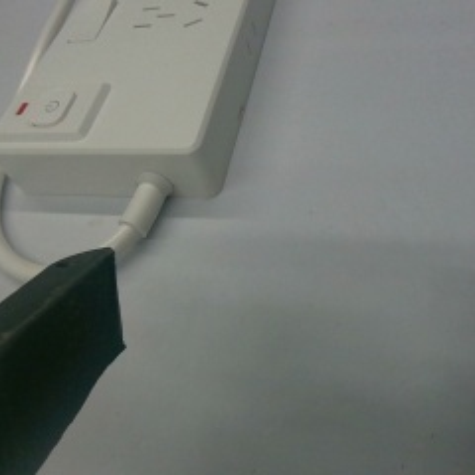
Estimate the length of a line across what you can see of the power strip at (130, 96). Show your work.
True size: about 9.1 cm
Endpoints: (15, 94), (245, 99)
Size in pixels = sqrt((245 - 15)^2 + (99 - 94)^2) = 230 px
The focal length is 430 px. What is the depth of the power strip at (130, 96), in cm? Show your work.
Depth = focal length * true size / size in pixels = 430 * 9.1 / 230 = 17.0 cm
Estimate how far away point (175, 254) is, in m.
0.147
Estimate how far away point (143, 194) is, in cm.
14.8
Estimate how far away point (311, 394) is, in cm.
11.5
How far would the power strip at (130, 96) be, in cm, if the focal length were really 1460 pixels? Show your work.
Depth = focal length * true size / size in pixels = 1460 * 9.1 / 230 = 57.8 cm
